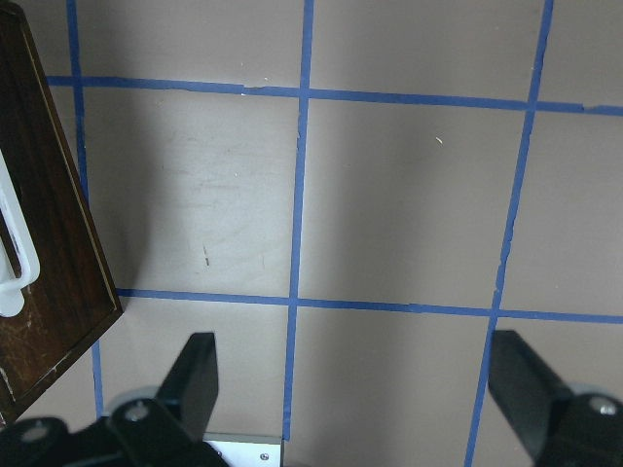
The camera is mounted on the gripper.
Query: The handle at <12, 299> closer than 20 cm to the fingertips?
Result: Nope.
